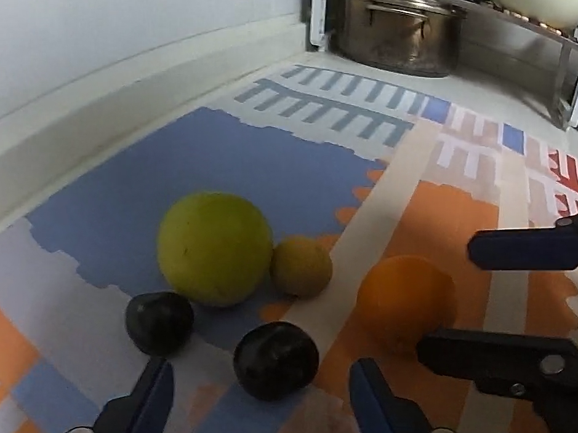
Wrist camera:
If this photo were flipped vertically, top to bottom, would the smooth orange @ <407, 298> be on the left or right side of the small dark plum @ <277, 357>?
right
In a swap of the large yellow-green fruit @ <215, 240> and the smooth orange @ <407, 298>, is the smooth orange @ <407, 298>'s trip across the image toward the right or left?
left
